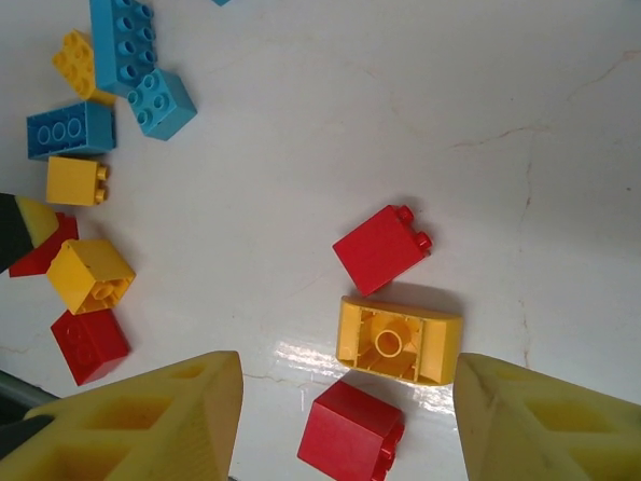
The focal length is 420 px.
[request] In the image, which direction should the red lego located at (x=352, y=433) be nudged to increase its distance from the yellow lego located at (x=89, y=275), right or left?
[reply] right
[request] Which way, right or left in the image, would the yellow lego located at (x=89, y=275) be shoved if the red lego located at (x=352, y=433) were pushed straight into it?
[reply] left
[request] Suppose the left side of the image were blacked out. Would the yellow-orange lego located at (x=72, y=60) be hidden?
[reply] yes
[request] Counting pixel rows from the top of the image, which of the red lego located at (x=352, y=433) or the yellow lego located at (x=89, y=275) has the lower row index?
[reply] the yellow lego
